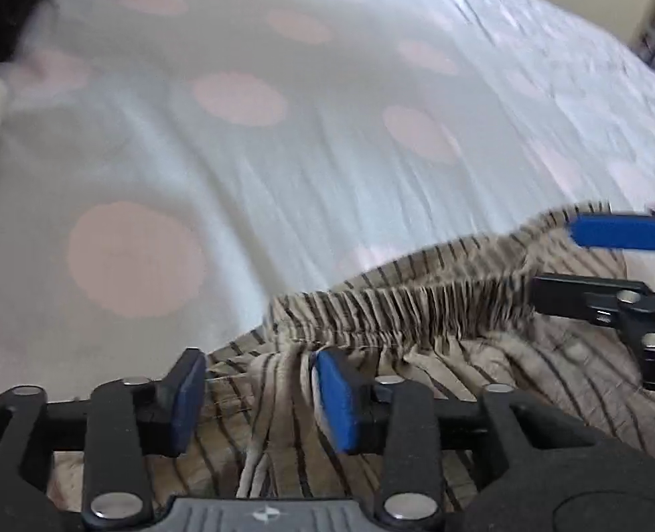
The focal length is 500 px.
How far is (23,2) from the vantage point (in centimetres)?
32.1

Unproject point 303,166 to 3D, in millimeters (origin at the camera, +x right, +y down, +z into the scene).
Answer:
(-16, -66, 326)

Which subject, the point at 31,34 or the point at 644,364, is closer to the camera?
the point at 644,364

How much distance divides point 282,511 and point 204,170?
0.845 feet

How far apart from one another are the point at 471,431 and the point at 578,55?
0.952m

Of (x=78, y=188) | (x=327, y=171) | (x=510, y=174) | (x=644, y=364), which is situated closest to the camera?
(x=644, y=364)

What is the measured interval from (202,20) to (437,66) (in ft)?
0.851

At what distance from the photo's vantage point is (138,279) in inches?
9.05

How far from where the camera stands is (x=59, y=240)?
0.229m

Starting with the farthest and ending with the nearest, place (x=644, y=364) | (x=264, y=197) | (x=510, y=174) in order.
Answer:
(x=510, y=174)
(x=264, y=197)
(x=644, y=364)

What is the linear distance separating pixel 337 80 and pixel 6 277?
0.320 metres

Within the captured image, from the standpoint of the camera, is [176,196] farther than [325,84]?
No

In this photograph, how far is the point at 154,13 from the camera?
1.376 feet

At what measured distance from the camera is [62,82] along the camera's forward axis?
1.027 feet

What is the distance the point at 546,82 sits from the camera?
0.615 meters

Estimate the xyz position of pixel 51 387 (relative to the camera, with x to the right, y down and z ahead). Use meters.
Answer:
(-0.112, 0.052, 0.180)

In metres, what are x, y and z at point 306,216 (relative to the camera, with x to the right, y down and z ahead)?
(-0.012, -0.029, 0.295)

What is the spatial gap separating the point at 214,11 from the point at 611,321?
45.8 cm

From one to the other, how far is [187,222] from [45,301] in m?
0.089

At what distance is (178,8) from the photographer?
0.441 meters

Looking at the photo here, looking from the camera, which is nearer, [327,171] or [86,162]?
[86,162]

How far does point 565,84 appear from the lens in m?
0.646

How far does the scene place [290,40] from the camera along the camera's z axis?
0.451 metres
